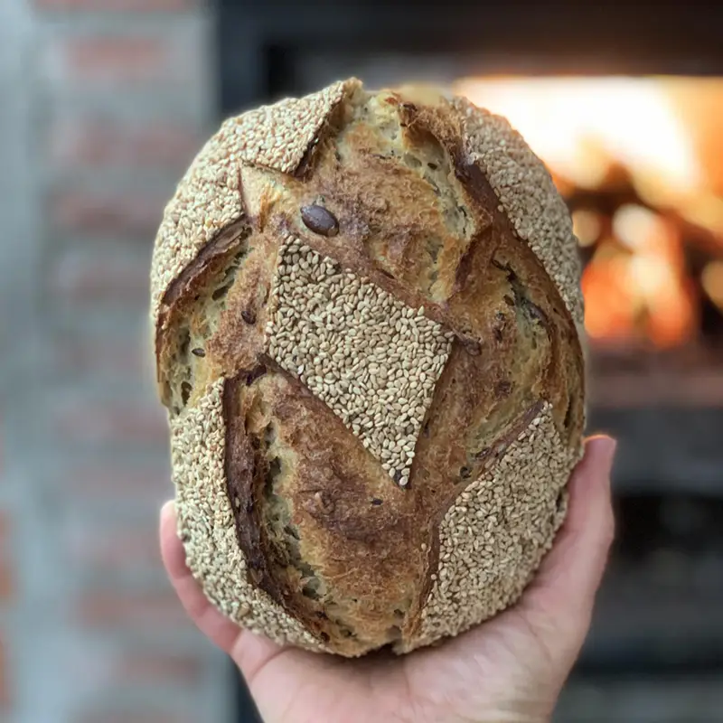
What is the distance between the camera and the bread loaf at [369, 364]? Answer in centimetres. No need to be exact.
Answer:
50 cm.
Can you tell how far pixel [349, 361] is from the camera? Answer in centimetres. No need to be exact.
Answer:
50 cm.
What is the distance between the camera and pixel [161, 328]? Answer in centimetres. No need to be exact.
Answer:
53 cm.
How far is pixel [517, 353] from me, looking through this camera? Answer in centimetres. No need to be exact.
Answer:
51 cm.
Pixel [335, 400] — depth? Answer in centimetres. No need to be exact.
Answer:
50 cm.
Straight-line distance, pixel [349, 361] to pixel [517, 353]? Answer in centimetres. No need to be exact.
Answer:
7 cm.
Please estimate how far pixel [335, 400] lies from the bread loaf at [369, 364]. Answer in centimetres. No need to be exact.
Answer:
2 cm.
